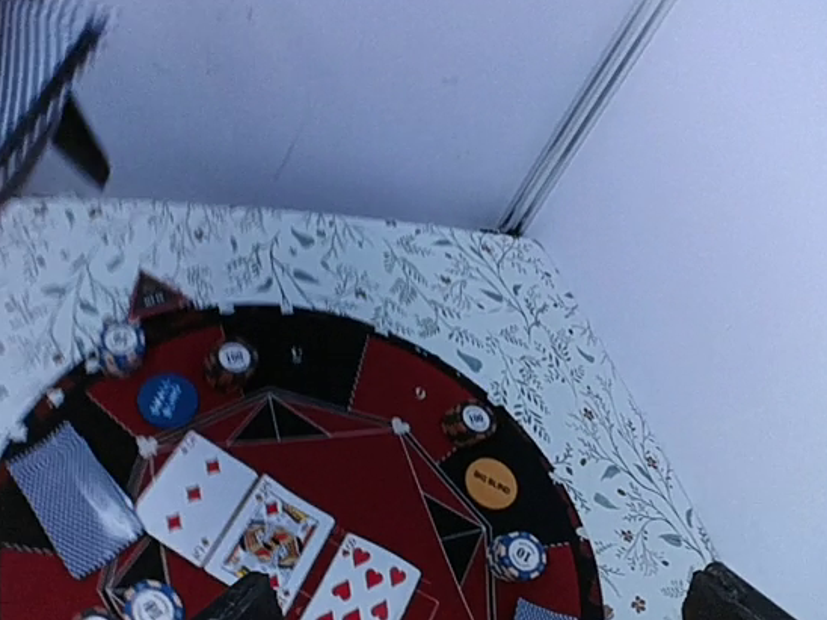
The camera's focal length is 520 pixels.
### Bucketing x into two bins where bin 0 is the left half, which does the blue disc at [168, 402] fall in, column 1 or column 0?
column 0

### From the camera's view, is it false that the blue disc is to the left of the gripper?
no

